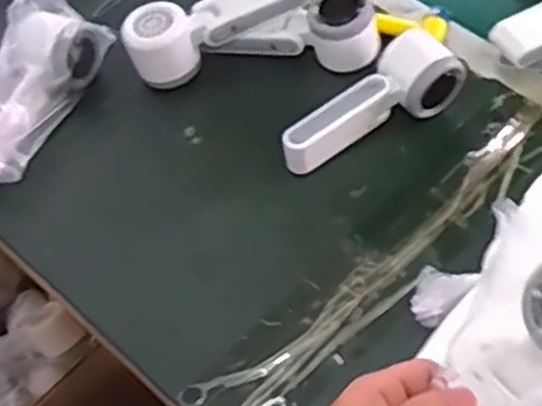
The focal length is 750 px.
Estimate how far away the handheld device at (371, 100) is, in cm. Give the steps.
Edge pixels: (295, 175), (447, 47)
Physical span ≈ 16.7 cm
Apparent span = √((447 - 295)² + (175 - 47)²) = 199 px
Distance = focal length × physical span / apparent span = 750 × 16.7 / 199 = 62.9 cm
